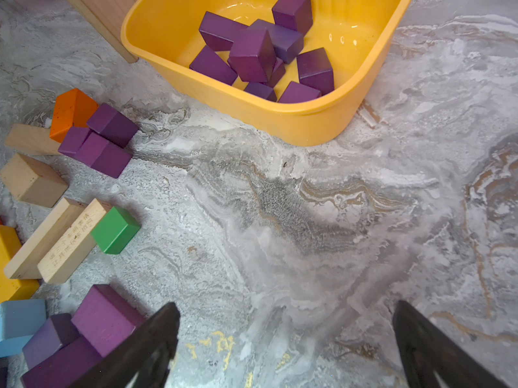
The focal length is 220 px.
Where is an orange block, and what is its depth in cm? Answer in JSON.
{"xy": [76, 107], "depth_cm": 25.3}
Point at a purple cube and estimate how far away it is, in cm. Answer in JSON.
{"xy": [315, 71], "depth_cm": 19.1}
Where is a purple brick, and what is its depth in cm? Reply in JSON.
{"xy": [106, 319], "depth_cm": 17.1}
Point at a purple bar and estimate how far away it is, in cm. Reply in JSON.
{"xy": [218, 28], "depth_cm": 24.2}
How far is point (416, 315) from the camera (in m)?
0.086
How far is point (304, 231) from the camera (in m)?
0.174
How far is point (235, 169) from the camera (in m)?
0.207
